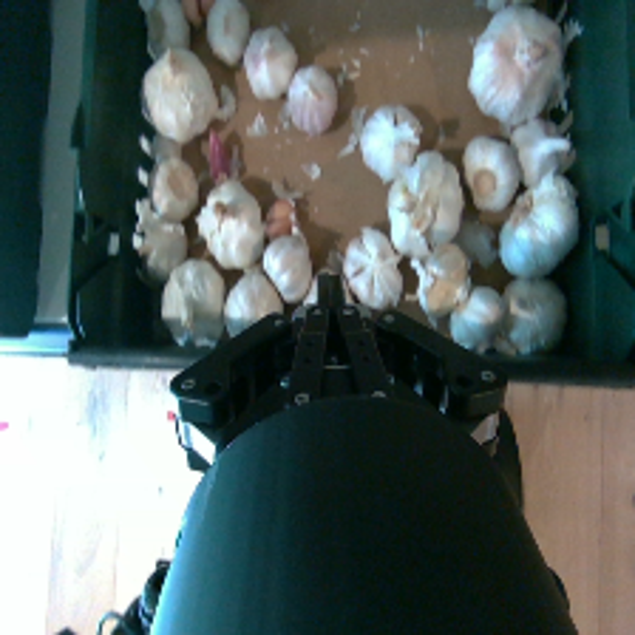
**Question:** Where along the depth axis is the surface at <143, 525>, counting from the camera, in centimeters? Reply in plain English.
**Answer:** 84.7 cm, roughly.

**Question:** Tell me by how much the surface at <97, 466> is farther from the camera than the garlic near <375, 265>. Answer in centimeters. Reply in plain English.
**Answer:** It's 60.0 cm deeper.

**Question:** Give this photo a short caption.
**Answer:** Robot gripper over a crate of garlic

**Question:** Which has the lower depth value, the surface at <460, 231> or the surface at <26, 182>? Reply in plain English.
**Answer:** It looks like the surface at <460, 231> is nearer.

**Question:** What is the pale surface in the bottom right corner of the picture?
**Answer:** A light wooden floor

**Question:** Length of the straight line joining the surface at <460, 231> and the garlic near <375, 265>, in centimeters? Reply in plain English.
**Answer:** They're about 6.9 cm apart.

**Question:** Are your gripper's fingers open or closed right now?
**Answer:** The gripper's fingers look closed, with their tips together.

